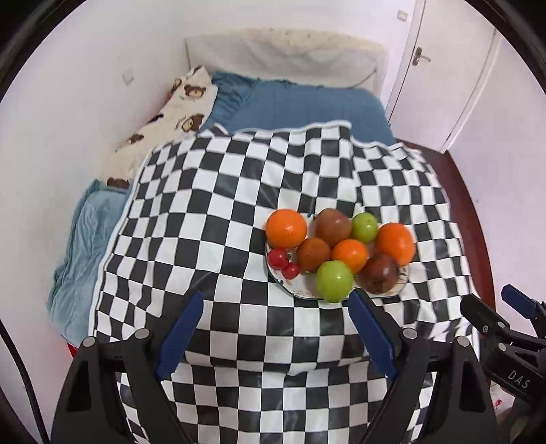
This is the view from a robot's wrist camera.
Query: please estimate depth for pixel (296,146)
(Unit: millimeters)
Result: 425 millimeters
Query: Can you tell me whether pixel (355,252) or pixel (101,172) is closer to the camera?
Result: Pixel (355,252)
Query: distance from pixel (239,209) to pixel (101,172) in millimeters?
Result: 925 millimeters
